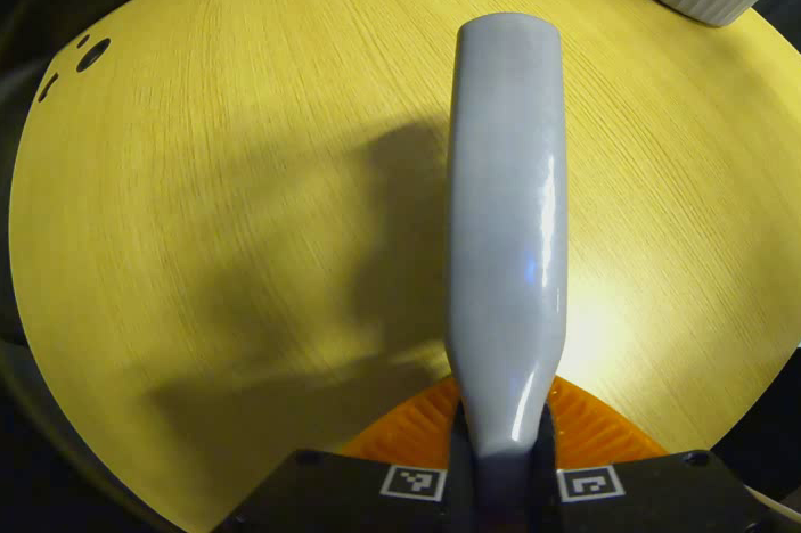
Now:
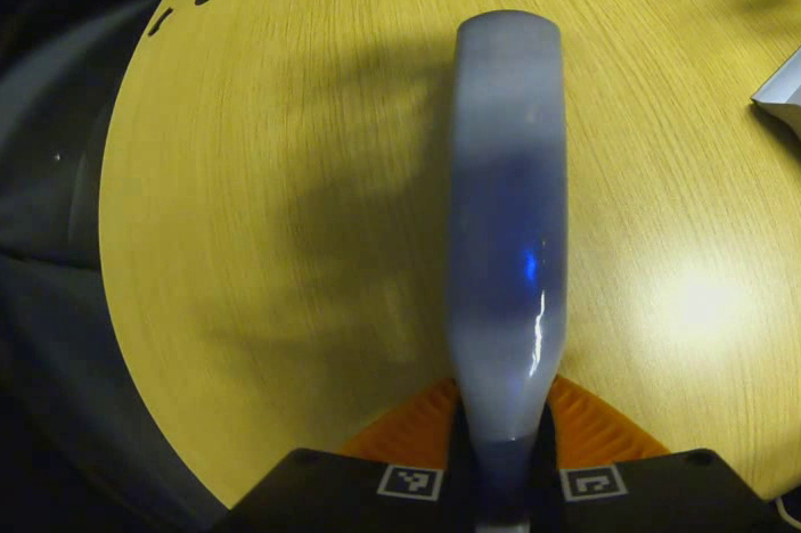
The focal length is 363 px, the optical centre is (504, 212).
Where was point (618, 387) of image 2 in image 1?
hidden
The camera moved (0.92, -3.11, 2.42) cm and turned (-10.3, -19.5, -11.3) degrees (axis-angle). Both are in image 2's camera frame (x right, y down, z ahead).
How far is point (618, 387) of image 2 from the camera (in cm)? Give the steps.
Same point in image 1: hidden, so can't triangulate
Estimated depth ≈ 13.6 cm
